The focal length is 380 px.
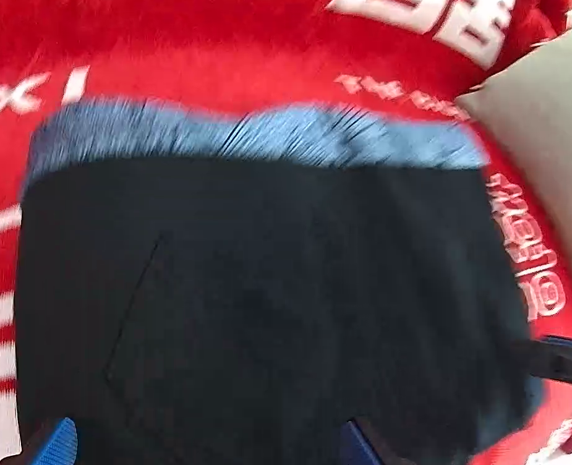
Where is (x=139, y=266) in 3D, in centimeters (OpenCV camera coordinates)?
(-4.8, 1.1, 12.0)

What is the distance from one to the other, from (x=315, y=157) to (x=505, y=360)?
5.76 inches

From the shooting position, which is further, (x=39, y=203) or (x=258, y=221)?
(x=258, y=221)

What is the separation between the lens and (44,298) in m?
0.105

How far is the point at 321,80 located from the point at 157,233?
11.98 inches

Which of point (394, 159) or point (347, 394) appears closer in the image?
point (347, 394)

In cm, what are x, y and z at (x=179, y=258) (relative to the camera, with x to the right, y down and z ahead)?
(-3.6, 0.8, 12.7)

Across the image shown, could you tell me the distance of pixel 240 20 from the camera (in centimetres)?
33.7

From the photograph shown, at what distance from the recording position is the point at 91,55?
0.291 metres

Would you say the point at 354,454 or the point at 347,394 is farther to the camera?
the point at 347,394

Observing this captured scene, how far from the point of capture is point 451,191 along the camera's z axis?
0.210 m

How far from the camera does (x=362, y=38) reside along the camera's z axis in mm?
409

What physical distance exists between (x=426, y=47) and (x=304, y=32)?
0.189m

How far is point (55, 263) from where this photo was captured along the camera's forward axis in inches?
4.31

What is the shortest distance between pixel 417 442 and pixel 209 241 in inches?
4.62

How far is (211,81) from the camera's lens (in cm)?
31.3

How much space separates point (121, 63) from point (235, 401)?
1.000 ft

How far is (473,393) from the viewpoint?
0.158 metres

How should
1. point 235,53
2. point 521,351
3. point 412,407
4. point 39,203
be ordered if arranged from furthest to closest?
point 235,53, point 521,351, point 412,407, point 39,203

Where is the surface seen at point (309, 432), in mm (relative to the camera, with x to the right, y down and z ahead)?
(11, 69, 121)

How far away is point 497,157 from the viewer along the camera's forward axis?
0.456 metres

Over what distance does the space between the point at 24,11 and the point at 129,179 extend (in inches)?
10.05

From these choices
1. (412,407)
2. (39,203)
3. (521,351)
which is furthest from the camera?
(521,351)
